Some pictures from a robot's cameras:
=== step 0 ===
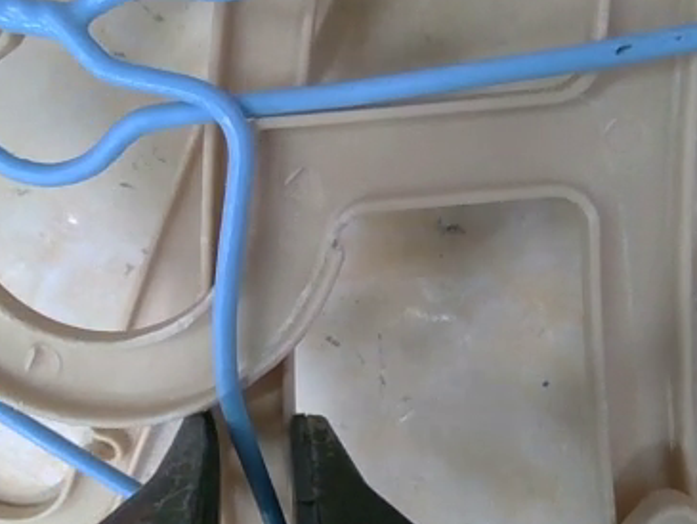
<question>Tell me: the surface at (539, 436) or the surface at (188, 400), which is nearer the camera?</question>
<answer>The surface at (188, 400) sits closer.</answer>
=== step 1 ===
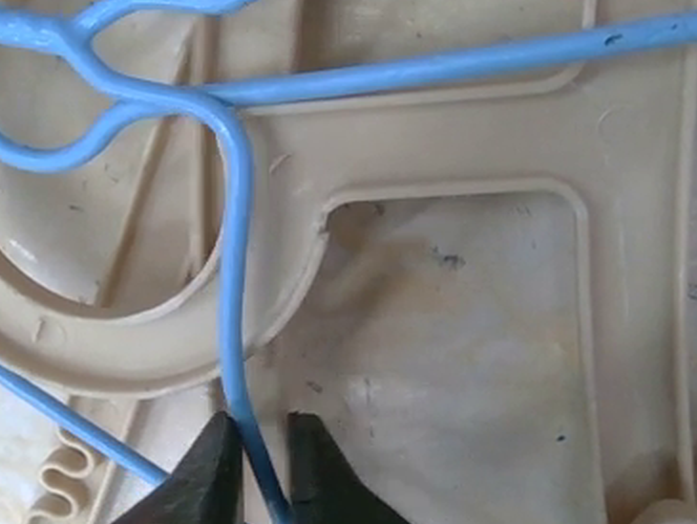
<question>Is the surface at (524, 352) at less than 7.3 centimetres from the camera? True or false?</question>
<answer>False.</answer>
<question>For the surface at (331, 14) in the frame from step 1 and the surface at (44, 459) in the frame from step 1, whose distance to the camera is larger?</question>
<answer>the surface at (44, 459) in the frame from step 1</answer>
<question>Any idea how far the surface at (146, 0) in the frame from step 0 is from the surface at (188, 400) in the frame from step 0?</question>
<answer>Close to 8 centimetres.</answer>
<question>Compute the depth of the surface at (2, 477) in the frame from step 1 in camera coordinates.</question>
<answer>Roughly 19 centimetres.</answer>
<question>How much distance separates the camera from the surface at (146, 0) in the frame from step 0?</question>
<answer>The surface at (146, 0) in the frame from step 0 sits about 17 centimetres away.</answer>
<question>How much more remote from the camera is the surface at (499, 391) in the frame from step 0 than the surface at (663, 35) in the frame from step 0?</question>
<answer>4 centimetres more distance.</answer>
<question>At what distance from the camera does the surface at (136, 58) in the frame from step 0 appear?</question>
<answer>Approximately 17 centimetres.</answer>
